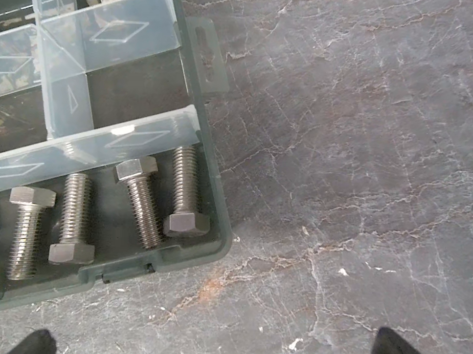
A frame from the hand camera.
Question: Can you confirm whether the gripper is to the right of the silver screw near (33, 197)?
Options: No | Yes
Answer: Yes

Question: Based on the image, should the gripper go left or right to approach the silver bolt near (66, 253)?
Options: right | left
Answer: left

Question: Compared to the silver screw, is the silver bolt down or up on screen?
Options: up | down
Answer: down

